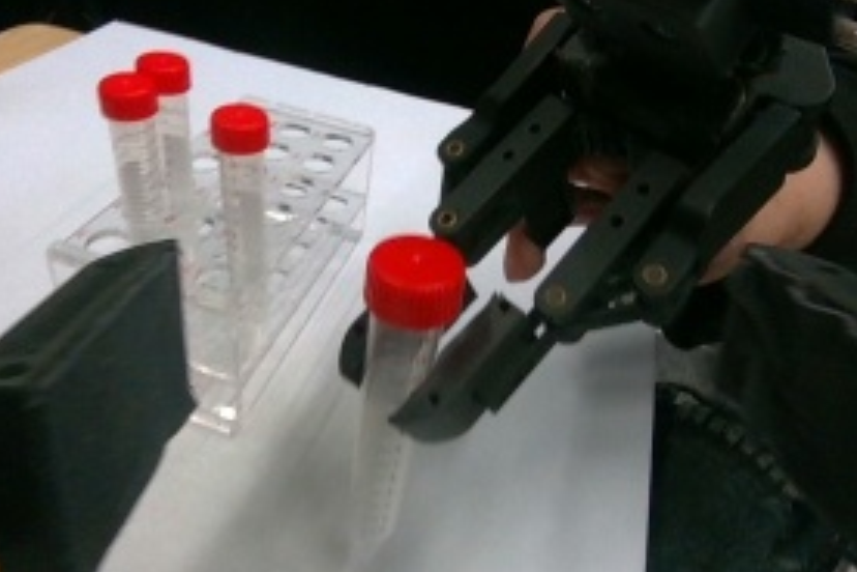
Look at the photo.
What width must the gripper clear to close on the red cap seen at (x=417, y=262)?
Answer:
20 millimetres
